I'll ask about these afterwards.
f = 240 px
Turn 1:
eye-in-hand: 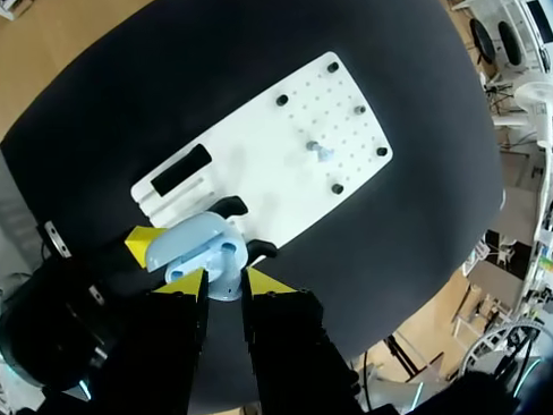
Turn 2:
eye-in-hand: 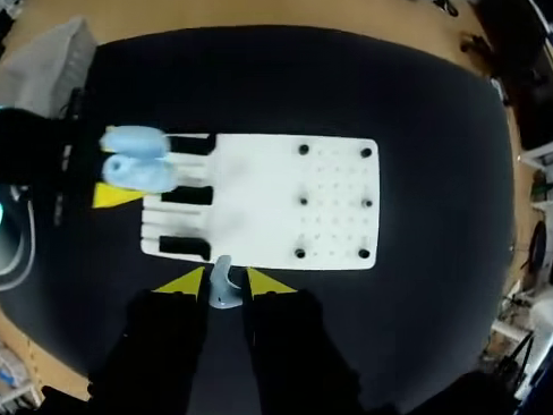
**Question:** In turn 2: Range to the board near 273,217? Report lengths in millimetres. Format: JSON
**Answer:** {"estimate_mm": 278}

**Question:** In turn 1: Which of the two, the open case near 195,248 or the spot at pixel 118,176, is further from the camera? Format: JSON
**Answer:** {"estimate": "spot at pixel 118,176"}

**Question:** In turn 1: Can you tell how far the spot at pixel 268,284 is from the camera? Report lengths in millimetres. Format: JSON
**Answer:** {"estimate_mm": 112}

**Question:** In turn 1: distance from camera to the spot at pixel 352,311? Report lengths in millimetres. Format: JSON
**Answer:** {"estimate_mm": 349}

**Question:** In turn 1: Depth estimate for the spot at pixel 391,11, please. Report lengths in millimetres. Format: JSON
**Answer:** {"estimate_mm": 254}

